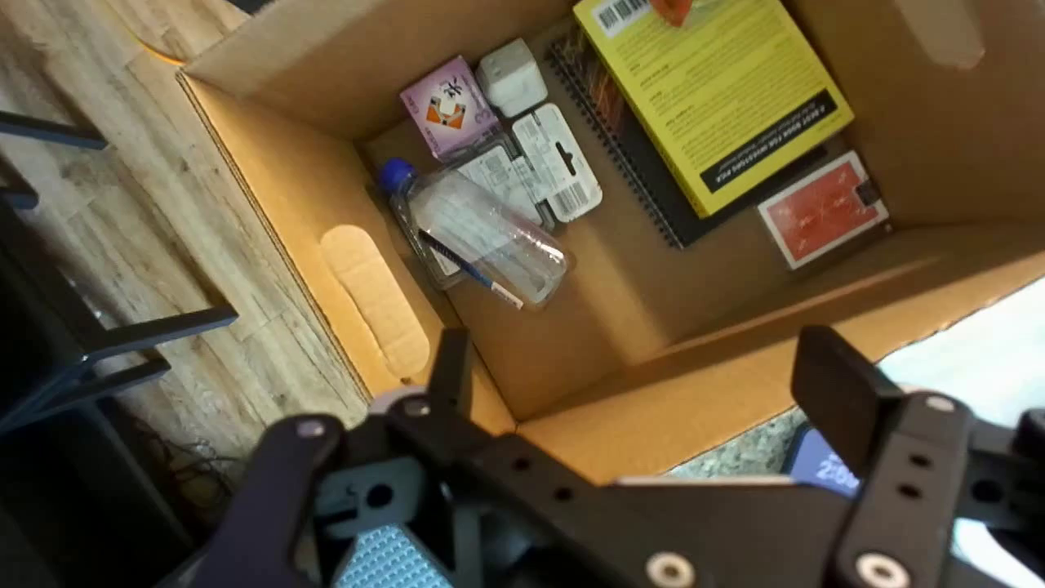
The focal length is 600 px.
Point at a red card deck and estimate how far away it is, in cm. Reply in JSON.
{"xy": [824, 208], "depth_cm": 51.9}
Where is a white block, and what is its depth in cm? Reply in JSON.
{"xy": [512, 78], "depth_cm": 49.4}
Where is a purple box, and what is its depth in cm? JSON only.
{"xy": [450, 106], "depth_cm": 49.5}
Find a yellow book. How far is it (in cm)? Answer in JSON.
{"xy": [735, 106], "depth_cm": 49.5}
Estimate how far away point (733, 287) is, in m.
0.546
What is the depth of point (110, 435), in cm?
143.4
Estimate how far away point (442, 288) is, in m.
0.552
